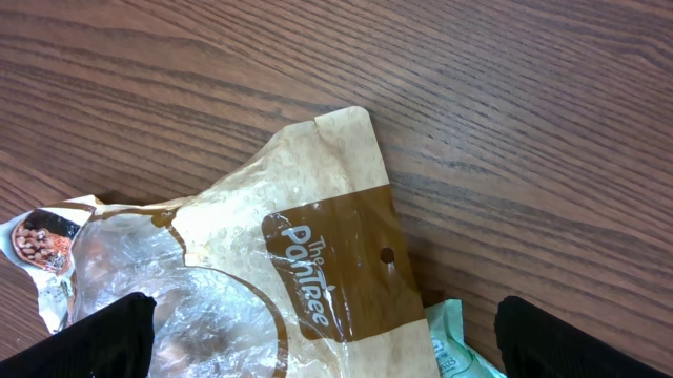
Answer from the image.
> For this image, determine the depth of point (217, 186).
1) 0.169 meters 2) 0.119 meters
1)
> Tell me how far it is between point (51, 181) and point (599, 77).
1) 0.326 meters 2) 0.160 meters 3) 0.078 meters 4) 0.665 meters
1)
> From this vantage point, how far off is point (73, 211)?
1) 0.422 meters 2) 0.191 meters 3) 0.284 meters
2)
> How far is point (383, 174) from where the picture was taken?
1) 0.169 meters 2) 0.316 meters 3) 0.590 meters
1)
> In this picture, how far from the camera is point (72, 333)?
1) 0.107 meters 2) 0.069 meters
2)
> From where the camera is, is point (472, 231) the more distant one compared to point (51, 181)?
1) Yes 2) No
2)
